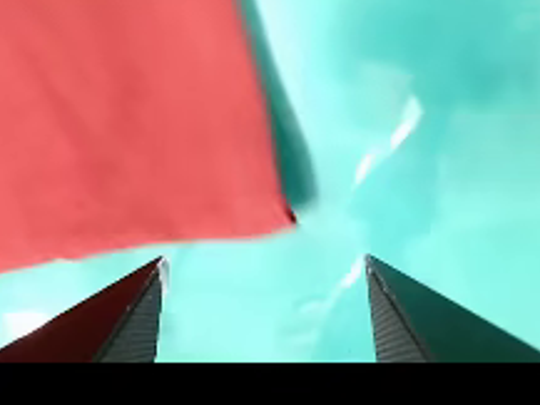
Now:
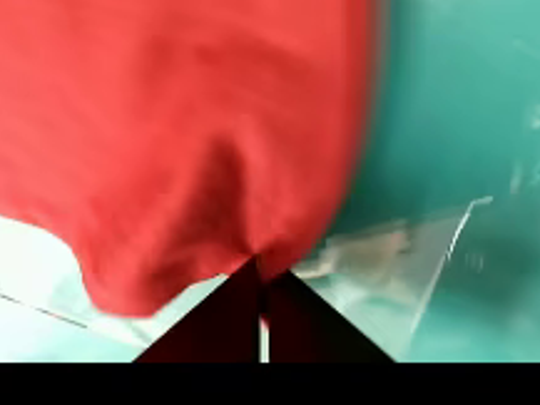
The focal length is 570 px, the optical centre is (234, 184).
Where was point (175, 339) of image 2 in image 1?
on the gripper
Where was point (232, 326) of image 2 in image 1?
on the gripper
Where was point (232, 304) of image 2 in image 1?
on the gripper
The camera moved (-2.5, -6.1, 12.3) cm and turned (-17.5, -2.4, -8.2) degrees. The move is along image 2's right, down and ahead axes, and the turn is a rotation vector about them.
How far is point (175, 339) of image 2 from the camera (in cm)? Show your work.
Same point in image 1: it moves with the camera, so can't triangulate
Depth by eye ≈ 13.6 cm
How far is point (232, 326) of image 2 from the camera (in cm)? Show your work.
Same point in image 1: it moves with the camera, so can't triangulate
Depth by eye ≈ 14.2 cm
